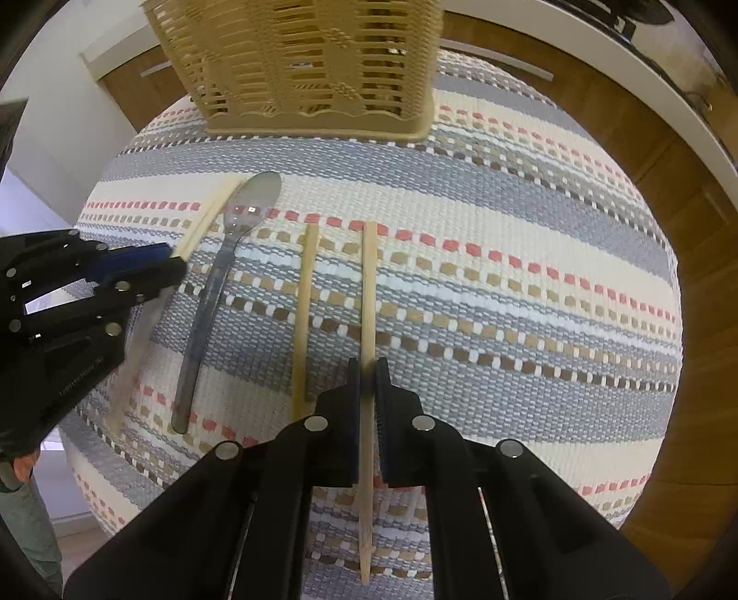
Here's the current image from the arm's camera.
In this image, the depth of the spoon seen at 230,249 is roughly 15 centimeters.
In this image, the depth of the point at 454,114 is roughly 18 centimeters.
In this image, the depth of the point at 343,411 is roughly 8 centimeters.
